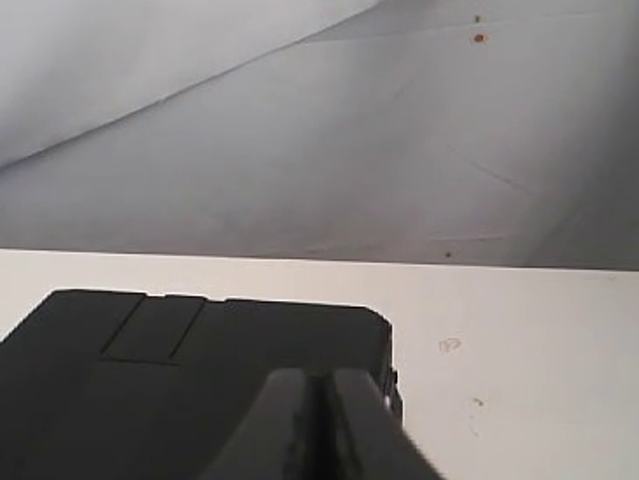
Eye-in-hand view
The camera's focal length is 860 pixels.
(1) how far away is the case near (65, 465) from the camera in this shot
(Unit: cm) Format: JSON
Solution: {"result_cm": 37.9}
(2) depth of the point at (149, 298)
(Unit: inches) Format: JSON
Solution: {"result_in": 20.9}
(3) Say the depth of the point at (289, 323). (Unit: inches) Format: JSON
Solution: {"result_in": 19.8}
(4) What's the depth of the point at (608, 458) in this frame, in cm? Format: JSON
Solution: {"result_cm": 48.3}
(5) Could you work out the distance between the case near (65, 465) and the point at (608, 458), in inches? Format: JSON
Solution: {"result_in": 11.5}
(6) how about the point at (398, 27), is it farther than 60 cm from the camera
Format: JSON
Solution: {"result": true}
